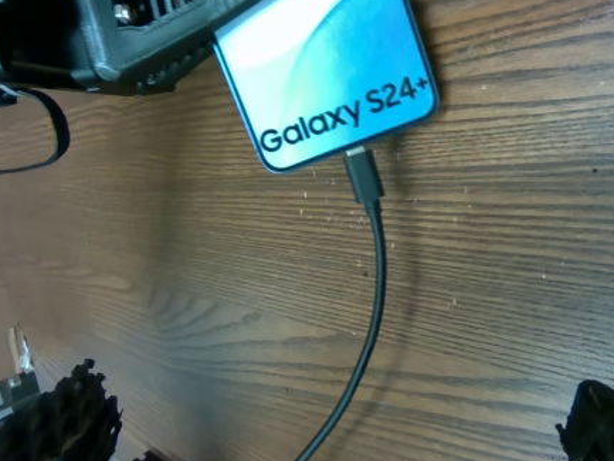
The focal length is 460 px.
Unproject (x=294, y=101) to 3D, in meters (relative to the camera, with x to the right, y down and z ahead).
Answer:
(-0.005, -0.053, 0.191)

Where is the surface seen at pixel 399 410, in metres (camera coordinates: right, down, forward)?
(0.049, 0.096, 0.242)

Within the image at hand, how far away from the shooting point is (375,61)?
0.177 metres

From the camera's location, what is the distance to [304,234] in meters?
0.262

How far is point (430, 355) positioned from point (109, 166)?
1.055 ft

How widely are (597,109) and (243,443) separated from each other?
338mm

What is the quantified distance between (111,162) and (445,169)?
1.039ft

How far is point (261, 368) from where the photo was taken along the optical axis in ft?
1.064

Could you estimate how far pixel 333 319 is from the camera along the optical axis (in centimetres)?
26.1

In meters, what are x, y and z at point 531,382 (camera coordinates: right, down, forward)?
(0.094, 0.064, 0.185)

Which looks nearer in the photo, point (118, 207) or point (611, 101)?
point (611, 101)

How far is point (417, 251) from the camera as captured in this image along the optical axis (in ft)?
0.689

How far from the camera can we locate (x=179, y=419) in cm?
44.1

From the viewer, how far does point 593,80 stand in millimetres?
144

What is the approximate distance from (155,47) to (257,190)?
11.9 cm

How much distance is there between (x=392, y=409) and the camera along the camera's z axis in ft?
0.804

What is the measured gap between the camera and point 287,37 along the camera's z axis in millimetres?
184

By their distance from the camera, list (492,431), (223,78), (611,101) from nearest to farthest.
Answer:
1. (611,101)
2. (492,431)
3. (223,78)

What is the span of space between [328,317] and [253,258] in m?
0.067

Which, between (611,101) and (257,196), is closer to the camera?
(611,101)

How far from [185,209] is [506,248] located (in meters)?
0.237

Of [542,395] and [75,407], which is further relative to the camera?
[542,395]

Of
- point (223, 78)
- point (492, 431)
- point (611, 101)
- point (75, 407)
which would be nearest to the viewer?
point (75, 407)
